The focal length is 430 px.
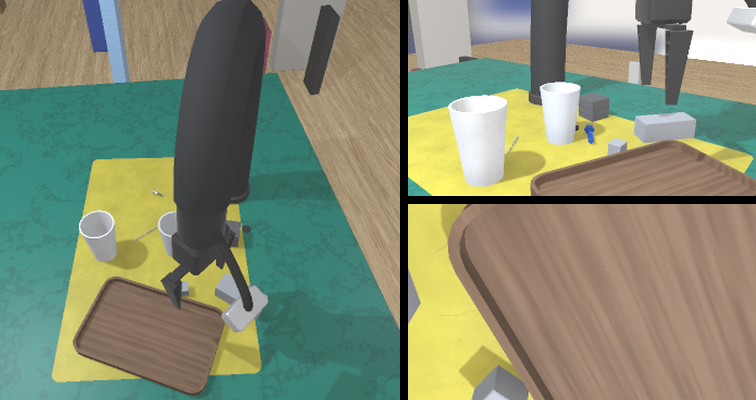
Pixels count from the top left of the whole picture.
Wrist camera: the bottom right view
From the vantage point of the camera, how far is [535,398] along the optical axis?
0.225m

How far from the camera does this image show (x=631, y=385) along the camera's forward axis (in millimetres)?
240

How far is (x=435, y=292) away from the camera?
0.690 ft

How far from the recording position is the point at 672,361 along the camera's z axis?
9.19 inches

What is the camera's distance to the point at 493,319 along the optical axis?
0.202 meters

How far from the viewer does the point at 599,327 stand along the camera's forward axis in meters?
0.221

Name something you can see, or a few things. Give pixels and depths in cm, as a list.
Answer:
- tray (686, 297): 21.5 cm

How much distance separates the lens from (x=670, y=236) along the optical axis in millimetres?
200

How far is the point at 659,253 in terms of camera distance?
0.203 meters
